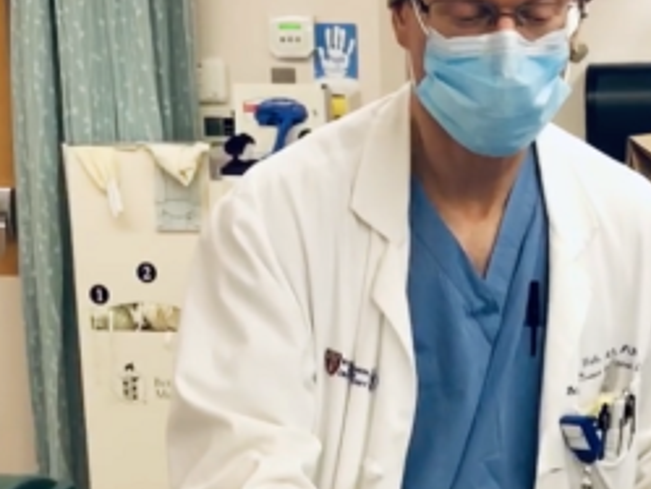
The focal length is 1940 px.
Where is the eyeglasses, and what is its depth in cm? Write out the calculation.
Position in the image: (490, 16)
Edge pixels: (422, 11), (576, 11)
Apparent span = 576 - 422 = 154 px
True span ~ 13.7 cm
Distance from the camera = focal length * true span / apparent span = 1940 * 13.7 / 154 = 172.6 cm
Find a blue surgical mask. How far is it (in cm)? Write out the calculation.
Position in the image: (495, 87)
Edge pixels: (417, 95), (566, 82)
Apparent span = sqrt((566 - 417)**2 + (95 - 82)**2) = 150 px
True span ~ 13.3 cm
Distance from the camera = focal length * true span / apparent span = 1940 * 13.3 / 150 = 172.0 cm
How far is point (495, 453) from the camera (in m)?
1.728
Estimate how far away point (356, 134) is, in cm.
177.9
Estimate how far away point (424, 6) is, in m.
1.732
